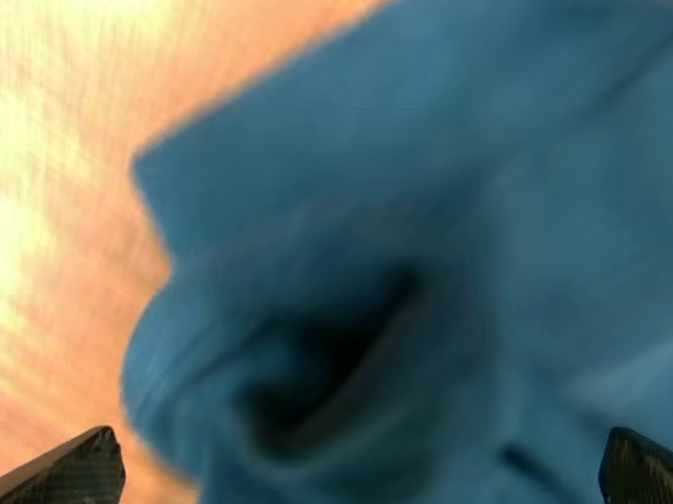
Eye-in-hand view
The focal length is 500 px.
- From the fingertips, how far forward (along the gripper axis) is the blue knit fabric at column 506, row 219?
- 8.3cm
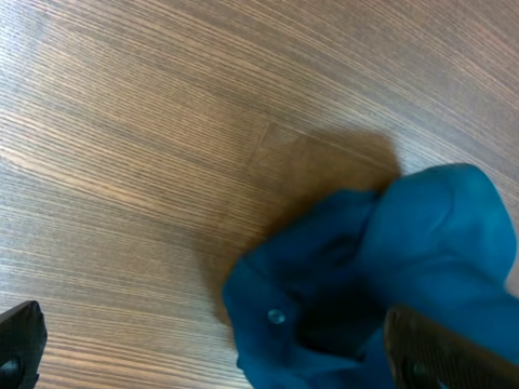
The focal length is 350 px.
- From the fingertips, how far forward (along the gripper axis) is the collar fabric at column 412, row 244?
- 12.5cm
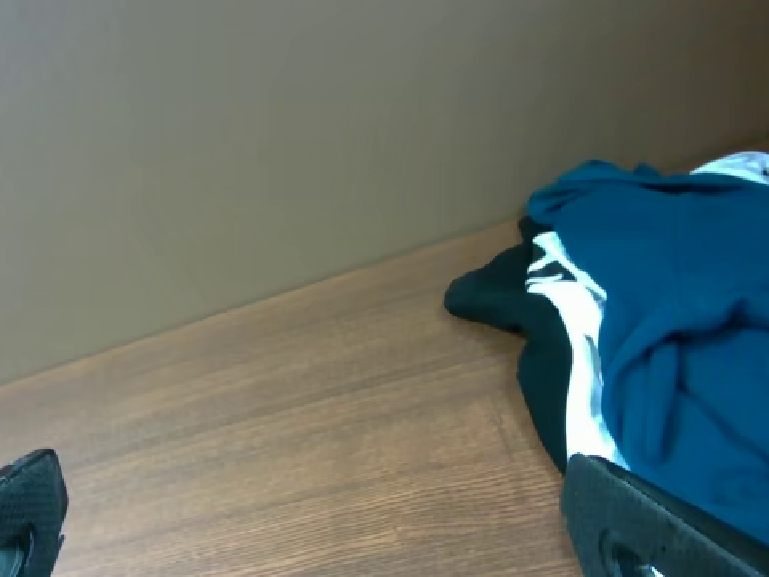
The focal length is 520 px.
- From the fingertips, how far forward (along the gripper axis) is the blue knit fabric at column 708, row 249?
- 27.2cm
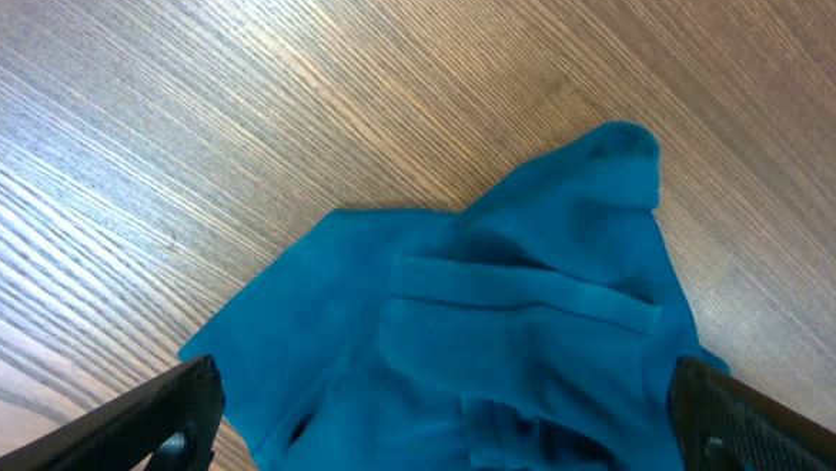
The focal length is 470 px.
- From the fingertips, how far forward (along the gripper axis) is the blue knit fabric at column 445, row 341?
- 11.2cm
